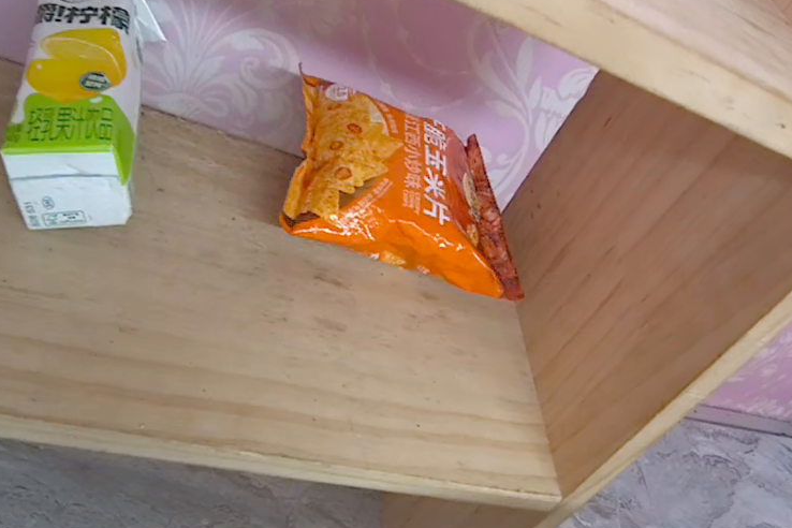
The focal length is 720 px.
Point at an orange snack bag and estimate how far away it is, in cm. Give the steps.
Location: (389, 192)
Edges: (387, 262), (433, 120)
Size in the image = sqrt((433 - 387)^2 + (262 - 120)^2) = 149 px
Real size: about 8.8 cm
Depth = focal length * real size / size in the image = 720 * 8.8 / 149 = 42.5 cm
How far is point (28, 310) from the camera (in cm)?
29.7
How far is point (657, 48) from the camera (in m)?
0.20
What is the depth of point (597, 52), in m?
0.19
